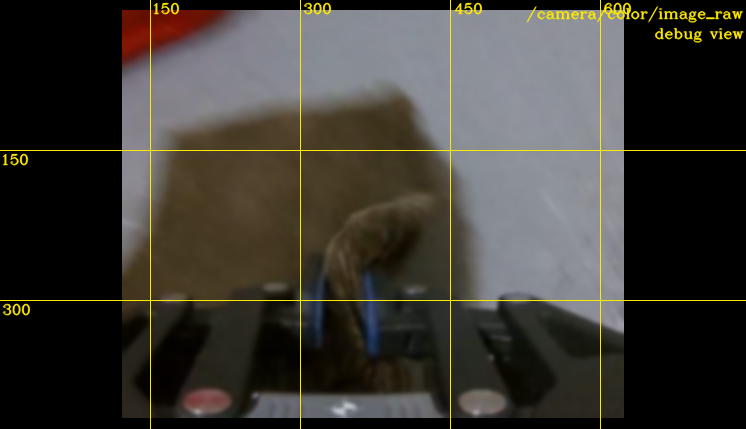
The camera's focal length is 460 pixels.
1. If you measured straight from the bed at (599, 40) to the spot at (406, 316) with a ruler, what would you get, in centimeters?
36.1 cm
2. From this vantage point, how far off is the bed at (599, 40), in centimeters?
34.9 cm
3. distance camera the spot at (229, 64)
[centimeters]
50.8 cm
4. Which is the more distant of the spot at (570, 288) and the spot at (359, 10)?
the spot at (359, 10)
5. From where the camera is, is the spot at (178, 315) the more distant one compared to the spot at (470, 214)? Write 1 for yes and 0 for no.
0
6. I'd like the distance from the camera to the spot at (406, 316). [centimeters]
9.5 cm
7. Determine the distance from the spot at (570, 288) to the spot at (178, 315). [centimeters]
19.7 cm
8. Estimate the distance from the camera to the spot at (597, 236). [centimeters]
23.5 cm
